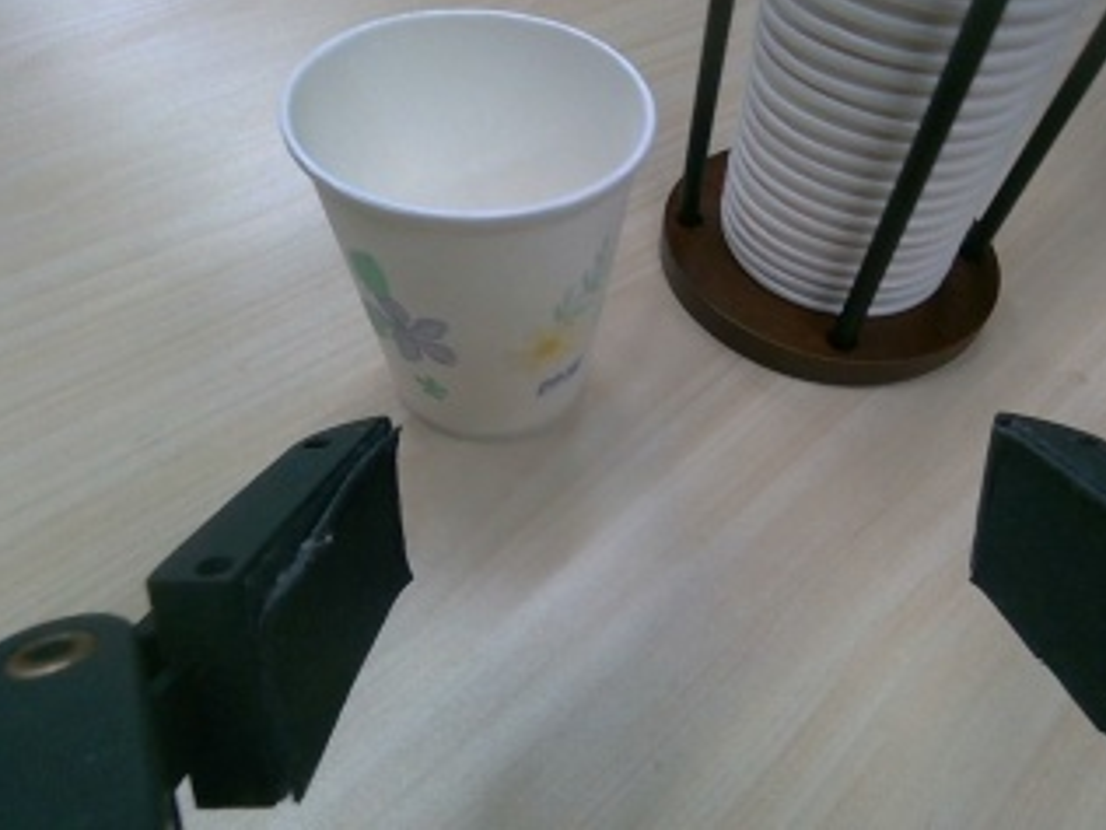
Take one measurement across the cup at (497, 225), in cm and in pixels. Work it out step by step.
True size ≈ 5.8 cm
Edges: (309, 173), (609, 257)
Size in the image = √((609 − 309)² + (257 − 173)²) = 312 px
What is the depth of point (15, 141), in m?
0.251
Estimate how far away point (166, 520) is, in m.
0.177
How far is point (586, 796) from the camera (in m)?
0.151
